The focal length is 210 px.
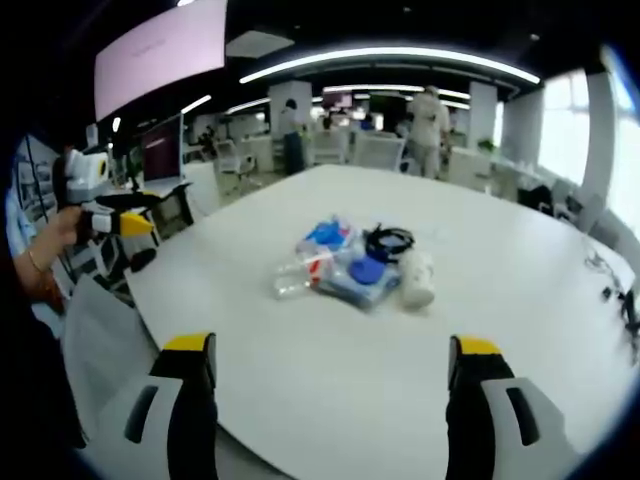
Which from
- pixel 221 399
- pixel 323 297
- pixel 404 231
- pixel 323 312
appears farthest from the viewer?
pixel 404 231

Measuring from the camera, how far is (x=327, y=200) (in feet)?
2.37

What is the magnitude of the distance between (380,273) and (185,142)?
589.1 centimetres

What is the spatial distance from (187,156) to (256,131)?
1930 millimetres

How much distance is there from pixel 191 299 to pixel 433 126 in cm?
271.5

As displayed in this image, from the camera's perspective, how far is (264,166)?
13.533ft

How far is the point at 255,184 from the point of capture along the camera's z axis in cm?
339.5

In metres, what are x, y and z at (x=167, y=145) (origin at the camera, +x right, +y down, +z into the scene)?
(-0.568, -0.343, 0.517)

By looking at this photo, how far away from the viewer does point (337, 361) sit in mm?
255

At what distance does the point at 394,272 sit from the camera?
15.42 inches

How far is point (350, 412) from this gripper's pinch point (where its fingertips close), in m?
0.16

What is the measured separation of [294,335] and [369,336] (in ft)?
0.36

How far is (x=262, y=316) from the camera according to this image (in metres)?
0.32

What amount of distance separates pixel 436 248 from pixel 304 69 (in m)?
5.76

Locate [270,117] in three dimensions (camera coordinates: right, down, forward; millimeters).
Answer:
(-1581, -3345, 4743)

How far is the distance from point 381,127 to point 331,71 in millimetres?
3178

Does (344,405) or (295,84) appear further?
(295,84)

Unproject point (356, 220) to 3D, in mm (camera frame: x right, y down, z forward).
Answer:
(74, -65, 589)

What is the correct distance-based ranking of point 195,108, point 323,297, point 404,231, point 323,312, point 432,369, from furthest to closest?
point 195,108, point 404,231, point 323,297, point 323,312, point 432,369

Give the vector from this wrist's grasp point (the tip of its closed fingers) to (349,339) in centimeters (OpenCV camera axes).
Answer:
(1.7, 8.4, 15.7)

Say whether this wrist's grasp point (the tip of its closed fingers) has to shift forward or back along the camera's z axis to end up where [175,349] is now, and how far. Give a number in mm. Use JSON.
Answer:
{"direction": "back", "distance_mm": 58}

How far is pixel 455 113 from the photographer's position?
12.564ft

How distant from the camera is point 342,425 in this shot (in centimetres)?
17.8

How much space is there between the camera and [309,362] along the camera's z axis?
0.833 ft

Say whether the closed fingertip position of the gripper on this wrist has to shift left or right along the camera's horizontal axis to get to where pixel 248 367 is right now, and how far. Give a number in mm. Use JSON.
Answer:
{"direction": "left", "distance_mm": 124}

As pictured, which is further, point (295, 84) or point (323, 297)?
point (295, 84)

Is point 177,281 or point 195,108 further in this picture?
point 195,108
